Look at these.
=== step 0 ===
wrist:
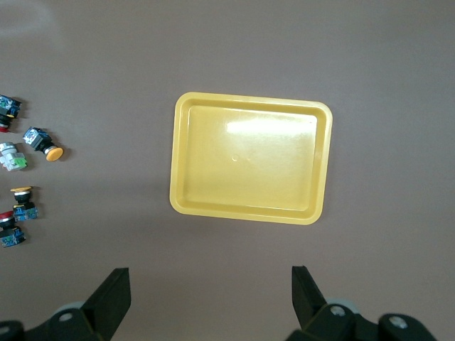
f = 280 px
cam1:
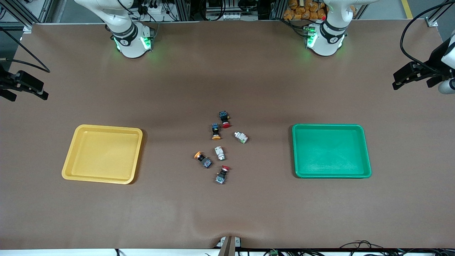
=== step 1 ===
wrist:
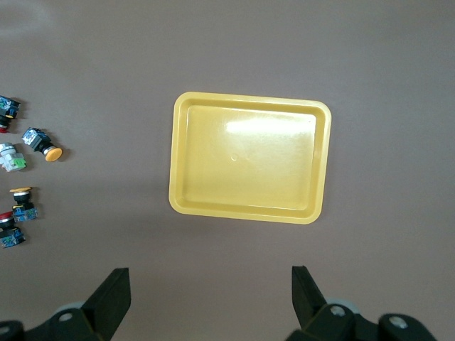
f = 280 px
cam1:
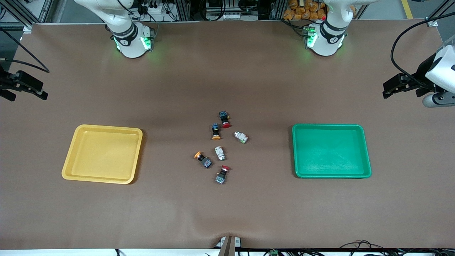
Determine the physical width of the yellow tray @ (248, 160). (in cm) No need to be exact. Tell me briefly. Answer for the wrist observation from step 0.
I'd put it at 33 cm.

